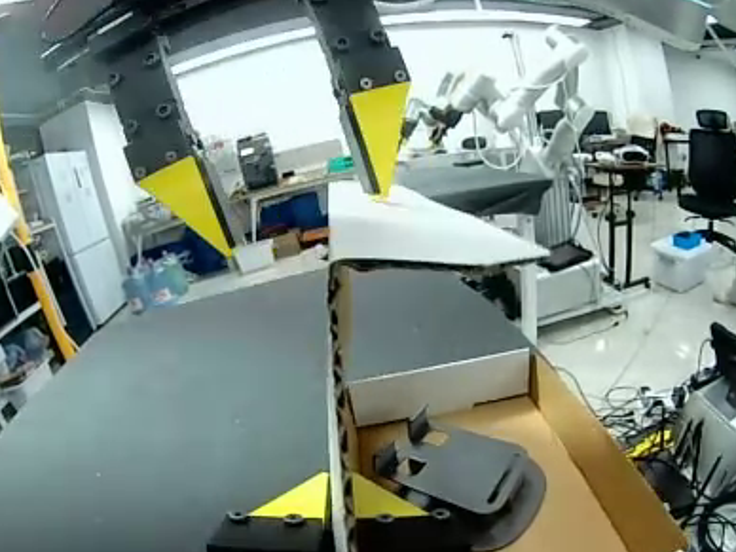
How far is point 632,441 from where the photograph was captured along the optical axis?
1.011 meters

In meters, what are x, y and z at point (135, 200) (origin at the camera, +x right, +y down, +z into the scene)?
(-2.954, -1.073, 4.502)

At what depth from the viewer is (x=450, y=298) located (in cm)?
47.6

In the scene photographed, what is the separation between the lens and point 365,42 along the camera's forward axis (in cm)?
11.1

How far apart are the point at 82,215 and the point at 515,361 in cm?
451.1

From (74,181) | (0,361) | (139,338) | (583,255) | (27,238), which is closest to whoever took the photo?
(139,338)

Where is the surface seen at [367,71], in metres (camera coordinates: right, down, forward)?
(0.001, -0.063, 0.111)

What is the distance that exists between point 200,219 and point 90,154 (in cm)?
507.7

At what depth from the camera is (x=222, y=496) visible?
23.2cm

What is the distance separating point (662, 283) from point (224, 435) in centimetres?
256.5

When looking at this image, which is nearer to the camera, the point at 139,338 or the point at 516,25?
the point at 139,338

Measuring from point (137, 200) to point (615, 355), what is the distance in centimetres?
521.9

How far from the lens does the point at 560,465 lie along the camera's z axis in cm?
19.8

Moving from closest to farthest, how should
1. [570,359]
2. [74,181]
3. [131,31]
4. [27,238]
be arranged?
[131,31]
[27,238]
[570,359]
[74,181]

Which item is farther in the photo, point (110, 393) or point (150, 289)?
point (150, 289)

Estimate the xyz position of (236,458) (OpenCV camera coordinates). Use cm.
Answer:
(-10.0, 13.8, 27.1)

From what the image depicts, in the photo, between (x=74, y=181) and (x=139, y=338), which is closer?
(x=139, y=338)

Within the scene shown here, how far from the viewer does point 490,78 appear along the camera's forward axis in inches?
50.27

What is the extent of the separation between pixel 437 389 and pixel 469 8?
544.7 centimetres

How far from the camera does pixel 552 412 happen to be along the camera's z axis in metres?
0.232

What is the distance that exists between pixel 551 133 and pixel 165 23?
202.5cm

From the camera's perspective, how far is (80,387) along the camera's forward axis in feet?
1.457

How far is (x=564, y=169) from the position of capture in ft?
5.826
